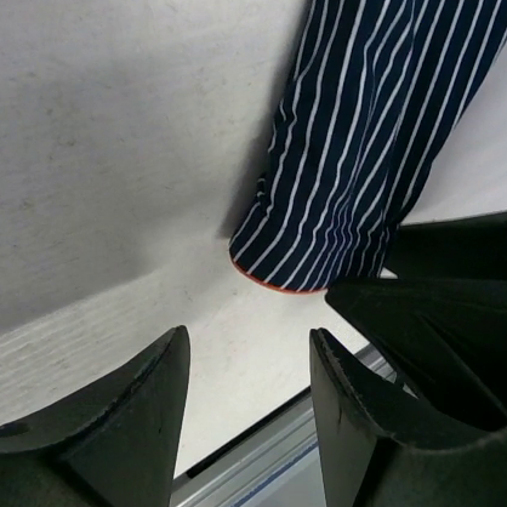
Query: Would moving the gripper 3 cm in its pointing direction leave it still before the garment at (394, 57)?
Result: Yes
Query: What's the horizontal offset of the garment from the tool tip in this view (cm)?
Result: 4.6 cm to the right
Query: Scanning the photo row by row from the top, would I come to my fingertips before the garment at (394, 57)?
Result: No
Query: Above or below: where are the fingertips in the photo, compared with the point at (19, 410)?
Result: Above
